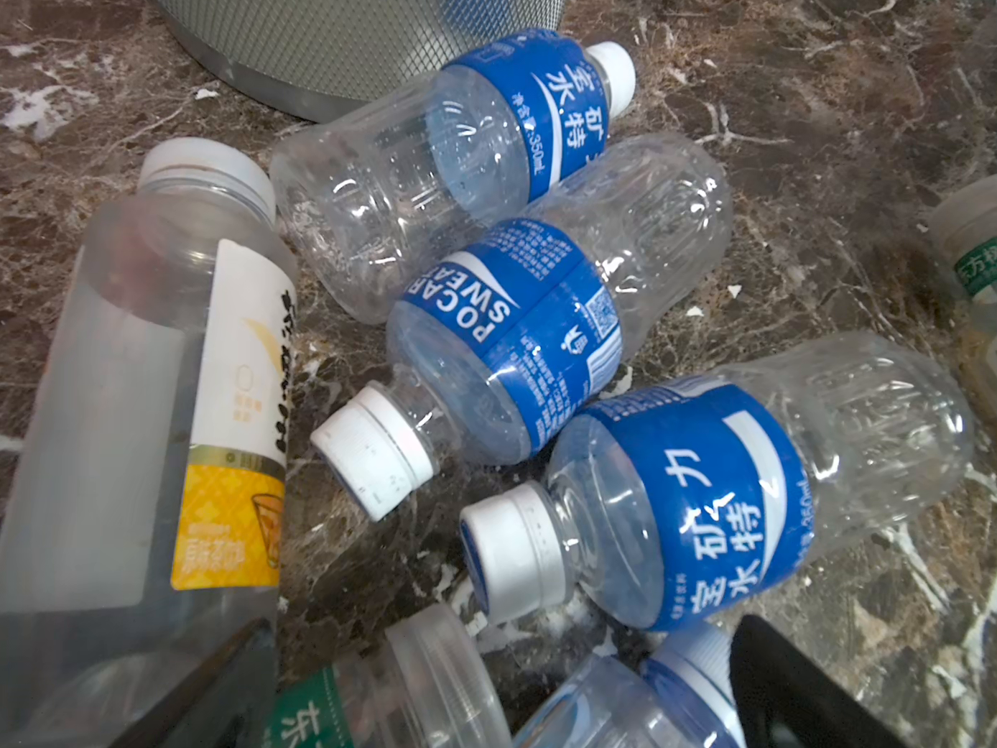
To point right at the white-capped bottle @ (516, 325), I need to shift 0.6 centimeters right and 3.8 centimeters up.
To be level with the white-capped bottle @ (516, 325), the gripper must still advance 6.0 centimeters.
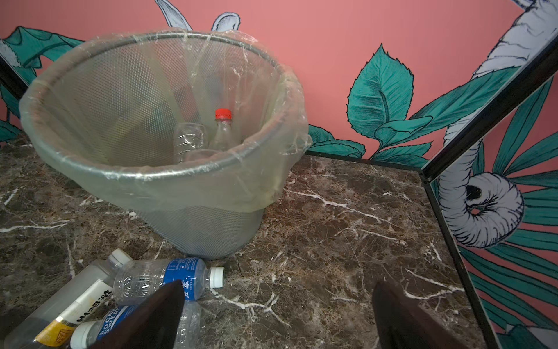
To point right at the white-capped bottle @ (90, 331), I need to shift 26.0 centimeters left and 21.2 centimeters down.
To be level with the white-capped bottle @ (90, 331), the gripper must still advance 9.6 centimeters.
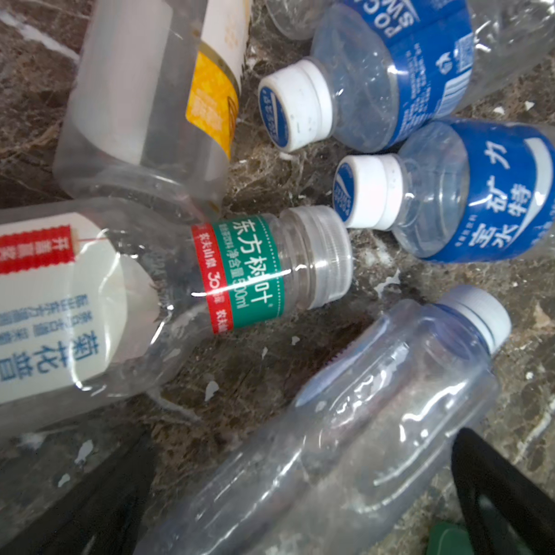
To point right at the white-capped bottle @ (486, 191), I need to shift 7.5 centimeters right and 5.8 centimeters up.
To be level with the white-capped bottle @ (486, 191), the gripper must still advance 6.0 centimeters.
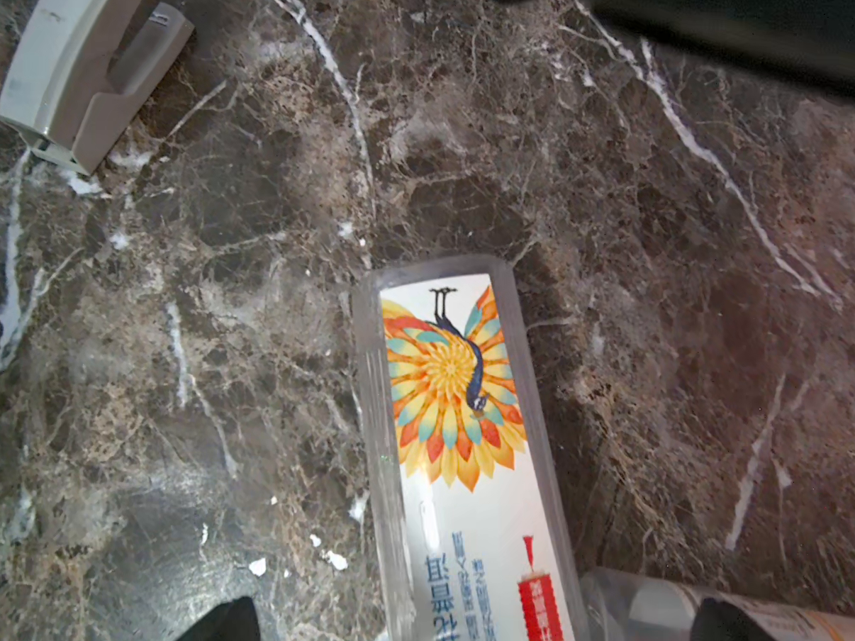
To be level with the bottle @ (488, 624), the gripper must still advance 2.6 centimeters.
